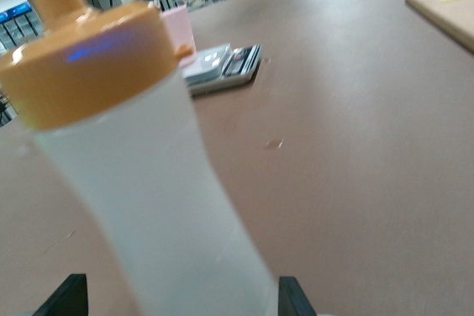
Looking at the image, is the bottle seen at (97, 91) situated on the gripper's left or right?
Left.
